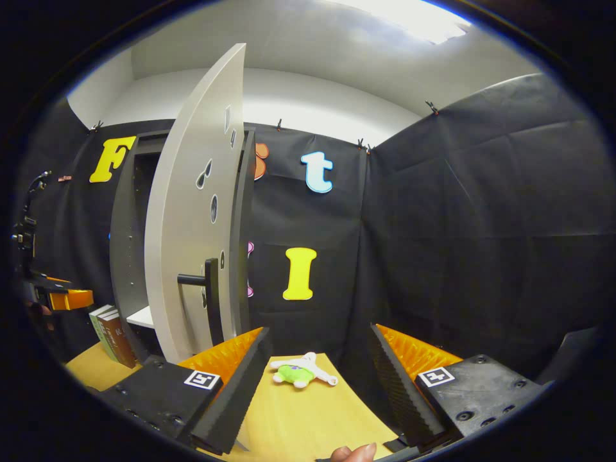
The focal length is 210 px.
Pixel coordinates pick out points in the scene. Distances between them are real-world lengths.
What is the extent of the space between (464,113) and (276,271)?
46.56 inches

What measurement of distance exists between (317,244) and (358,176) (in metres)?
0.556

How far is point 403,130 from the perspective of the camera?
875mm

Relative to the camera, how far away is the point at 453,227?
58.9cm

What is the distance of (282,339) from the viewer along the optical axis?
3.212ft

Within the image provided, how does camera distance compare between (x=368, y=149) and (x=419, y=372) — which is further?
(x=368, y=149)

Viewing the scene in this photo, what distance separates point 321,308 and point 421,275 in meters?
0.612

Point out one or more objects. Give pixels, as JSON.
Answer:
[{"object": "dark bar handle", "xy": [201, 280]}]

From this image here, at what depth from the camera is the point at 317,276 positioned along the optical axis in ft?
3.560

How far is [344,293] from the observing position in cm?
114.5

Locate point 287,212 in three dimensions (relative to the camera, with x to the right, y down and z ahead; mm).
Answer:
(-106, -106, 1038)

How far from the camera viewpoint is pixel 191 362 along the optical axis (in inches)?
3.10

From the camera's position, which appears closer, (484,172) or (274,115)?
(484,172)

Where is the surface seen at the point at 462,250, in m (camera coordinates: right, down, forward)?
(0.512, 0.071, 0.538)

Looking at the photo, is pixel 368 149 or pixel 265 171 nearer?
pixel 265 171

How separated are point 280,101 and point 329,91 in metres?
0.504

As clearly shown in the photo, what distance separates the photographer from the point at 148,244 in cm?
12.6

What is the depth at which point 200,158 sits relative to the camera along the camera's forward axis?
0.647ft
